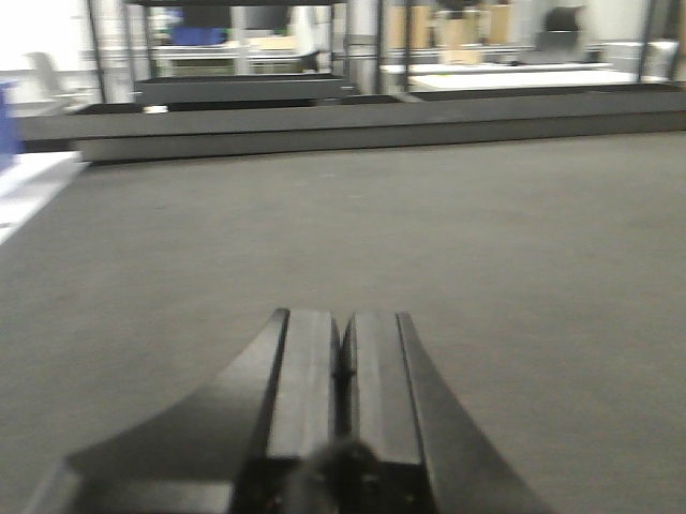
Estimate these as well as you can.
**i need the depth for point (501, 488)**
0.069 m

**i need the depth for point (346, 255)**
0.538 m

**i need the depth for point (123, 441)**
0.071 m

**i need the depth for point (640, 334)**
0.399 m

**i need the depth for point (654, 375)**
0.352 m

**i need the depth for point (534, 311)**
0.429 m

